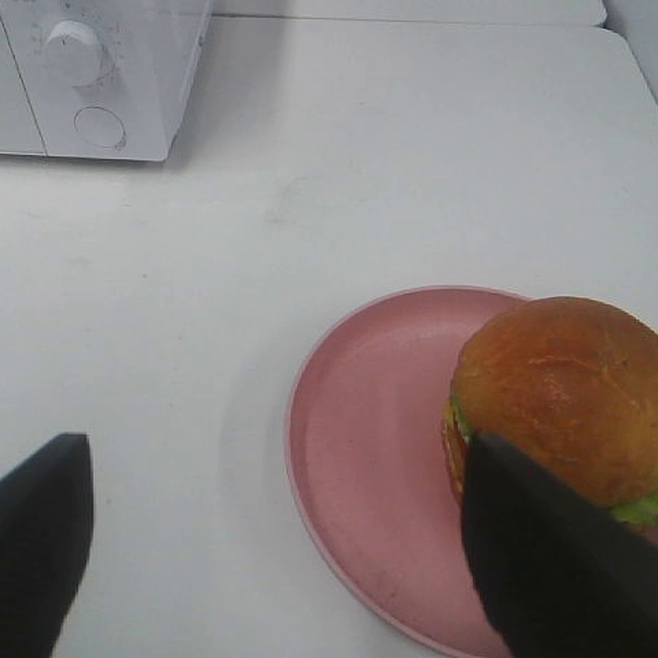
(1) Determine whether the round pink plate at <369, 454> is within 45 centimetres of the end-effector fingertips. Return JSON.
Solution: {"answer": true}
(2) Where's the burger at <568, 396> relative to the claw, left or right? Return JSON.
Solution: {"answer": "right"}
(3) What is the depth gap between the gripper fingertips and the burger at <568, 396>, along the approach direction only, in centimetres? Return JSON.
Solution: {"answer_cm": 15.2}
